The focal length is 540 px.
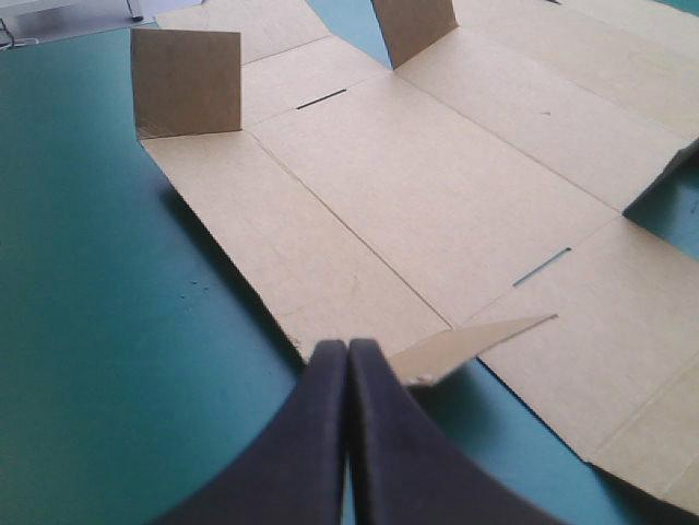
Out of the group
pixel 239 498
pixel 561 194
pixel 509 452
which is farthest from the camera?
pixel 561 194

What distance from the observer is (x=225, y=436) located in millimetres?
299

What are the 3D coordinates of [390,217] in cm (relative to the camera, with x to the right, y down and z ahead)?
(3.4, -1.4, 39.8)

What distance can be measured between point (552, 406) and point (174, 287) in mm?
247

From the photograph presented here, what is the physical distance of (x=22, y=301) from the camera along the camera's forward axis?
14.46 inches

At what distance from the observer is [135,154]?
46.4 cm

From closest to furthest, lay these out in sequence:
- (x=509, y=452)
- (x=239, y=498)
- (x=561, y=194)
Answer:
(x=239, y=498), (x=509, y=452), (x=561, y=194)

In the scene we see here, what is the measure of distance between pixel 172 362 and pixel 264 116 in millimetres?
246

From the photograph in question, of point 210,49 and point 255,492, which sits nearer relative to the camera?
point 255,492

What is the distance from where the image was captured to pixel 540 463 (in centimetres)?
28.2

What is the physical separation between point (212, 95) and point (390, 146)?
15.5cm

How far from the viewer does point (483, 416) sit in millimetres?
299

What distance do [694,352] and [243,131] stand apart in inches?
14.44

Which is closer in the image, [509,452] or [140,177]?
[509,452]

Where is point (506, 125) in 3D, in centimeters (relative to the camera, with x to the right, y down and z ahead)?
(13.8, -9.5, 46.4)

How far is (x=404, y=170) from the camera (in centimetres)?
43.2

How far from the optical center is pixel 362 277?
36.0cm

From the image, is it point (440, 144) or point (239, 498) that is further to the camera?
point (440, 144)

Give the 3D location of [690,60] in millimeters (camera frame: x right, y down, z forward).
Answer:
(327, -165, 516)

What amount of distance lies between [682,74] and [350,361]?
53.2 centimetres

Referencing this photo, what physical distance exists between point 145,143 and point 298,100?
0.468 feet

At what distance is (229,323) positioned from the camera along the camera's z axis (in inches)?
13.68

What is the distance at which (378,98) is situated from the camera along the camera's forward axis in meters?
0.50
